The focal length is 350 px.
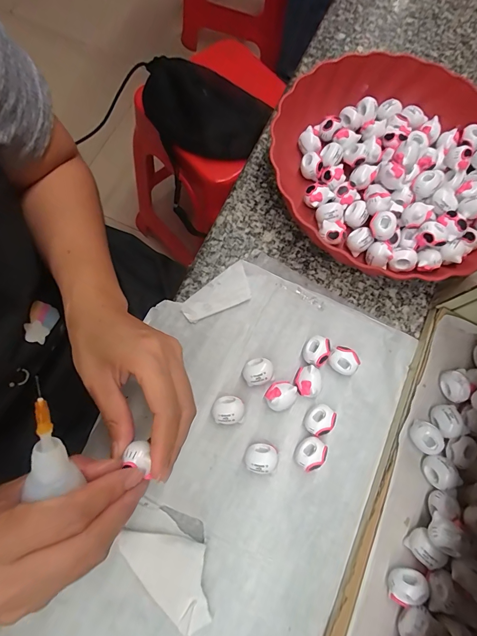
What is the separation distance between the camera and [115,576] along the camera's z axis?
0.253 metres

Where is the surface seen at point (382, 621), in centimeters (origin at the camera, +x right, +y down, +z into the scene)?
(10.2, 21.4, 25.0)

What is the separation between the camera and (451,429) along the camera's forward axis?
27.2cm

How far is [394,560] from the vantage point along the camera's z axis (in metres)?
0.260

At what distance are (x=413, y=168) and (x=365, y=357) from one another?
0.660 feet

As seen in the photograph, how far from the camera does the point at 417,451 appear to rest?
28.0 centimetres

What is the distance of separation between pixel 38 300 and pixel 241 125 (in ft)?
1.754

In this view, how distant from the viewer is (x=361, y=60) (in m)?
0.364

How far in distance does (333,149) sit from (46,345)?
0.327 metres

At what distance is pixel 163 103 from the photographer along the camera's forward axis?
688 millimetres

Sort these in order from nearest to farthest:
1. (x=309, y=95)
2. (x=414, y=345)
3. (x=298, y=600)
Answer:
1. (x=298, y=600)
2. (x=414, y=345)
3. (x=309, y=95)

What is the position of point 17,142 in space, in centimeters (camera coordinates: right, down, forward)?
(-16.5, -13.0, 26.3)

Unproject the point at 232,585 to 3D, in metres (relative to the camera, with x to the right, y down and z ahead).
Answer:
(-0.004, 0.195, 0.258)

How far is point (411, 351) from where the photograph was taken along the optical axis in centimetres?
31.8

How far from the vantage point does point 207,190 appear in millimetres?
731

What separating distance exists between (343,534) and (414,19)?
60.3 cm

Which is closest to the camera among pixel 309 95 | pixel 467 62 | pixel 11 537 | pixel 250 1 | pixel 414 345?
pixel 11 537

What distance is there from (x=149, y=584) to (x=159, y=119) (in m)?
0.736

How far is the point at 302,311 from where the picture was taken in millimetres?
323

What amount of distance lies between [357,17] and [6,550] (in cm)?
62.3

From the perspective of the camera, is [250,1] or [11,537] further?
[250,1]

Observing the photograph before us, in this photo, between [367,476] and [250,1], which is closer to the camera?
[367,476]

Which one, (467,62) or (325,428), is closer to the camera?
(325,428)
